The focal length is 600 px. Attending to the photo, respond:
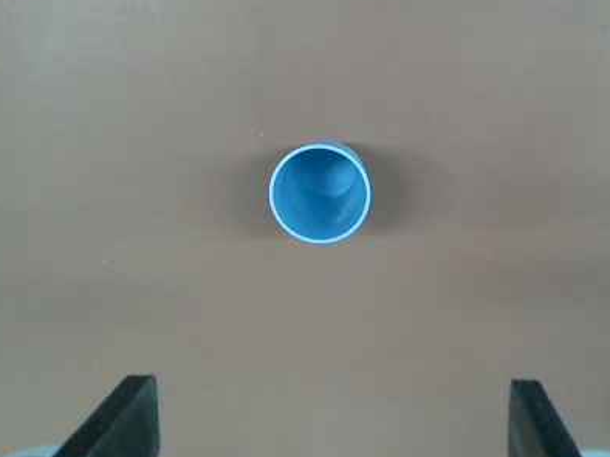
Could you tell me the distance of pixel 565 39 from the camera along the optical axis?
0.51m

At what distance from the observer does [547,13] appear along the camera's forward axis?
503 millimetres

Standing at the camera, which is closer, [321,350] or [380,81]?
[380,81]

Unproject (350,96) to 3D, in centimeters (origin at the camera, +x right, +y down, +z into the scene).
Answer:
(4.2, -12.2, 54.6)

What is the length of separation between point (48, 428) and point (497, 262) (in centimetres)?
49.5

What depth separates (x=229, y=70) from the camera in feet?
1.81

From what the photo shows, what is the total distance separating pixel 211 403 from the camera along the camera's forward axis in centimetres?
64.9

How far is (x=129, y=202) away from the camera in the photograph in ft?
1.96

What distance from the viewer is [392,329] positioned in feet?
1.98

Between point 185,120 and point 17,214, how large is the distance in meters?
0.19

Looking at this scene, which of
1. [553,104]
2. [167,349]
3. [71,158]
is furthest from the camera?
[167,349]

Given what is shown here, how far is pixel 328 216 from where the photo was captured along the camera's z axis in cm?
52.6

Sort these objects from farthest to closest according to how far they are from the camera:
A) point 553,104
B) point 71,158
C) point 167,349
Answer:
point 167,349, point 71,158, point 553,104

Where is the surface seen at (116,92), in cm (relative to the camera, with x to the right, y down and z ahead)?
(-17.3, -12.7, 57.0)

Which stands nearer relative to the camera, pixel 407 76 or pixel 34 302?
pixel 407 76

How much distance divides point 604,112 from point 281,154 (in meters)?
0.31

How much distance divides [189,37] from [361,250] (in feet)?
0.83

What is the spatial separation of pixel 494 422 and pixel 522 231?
20.6 centimetres

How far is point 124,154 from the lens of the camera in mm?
585

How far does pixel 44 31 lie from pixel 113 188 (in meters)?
0.15

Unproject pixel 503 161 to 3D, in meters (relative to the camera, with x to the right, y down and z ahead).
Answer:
(0.188, -0.062, 0.545)

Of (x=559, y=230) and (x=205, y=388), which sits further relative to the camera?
(x=205, y=388)

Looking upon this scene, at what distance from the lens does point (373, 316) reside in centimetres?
60.3
